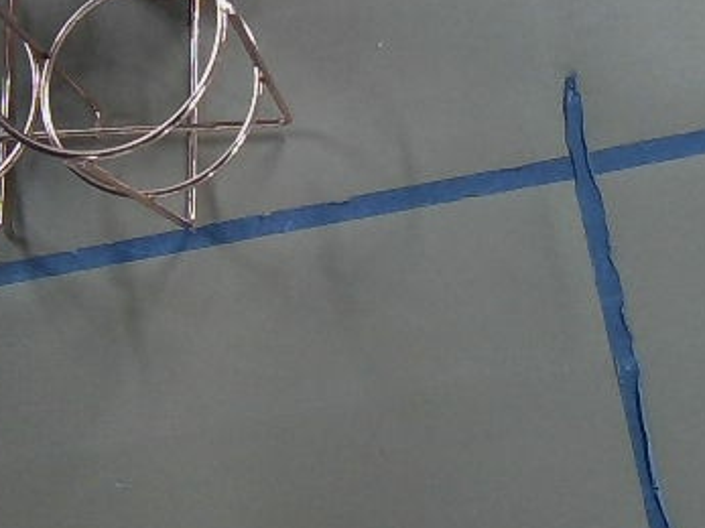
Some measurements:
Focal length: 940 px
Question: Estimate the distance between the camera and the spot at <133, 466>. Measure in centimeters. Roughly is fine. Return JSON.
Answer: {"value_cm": 39}

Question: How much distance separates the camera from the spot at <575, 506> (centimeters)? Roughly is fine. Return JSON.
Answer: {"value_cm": 37}

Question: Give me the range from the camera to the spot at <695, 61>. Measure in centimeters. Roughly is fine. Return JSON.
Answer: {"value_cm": 39}

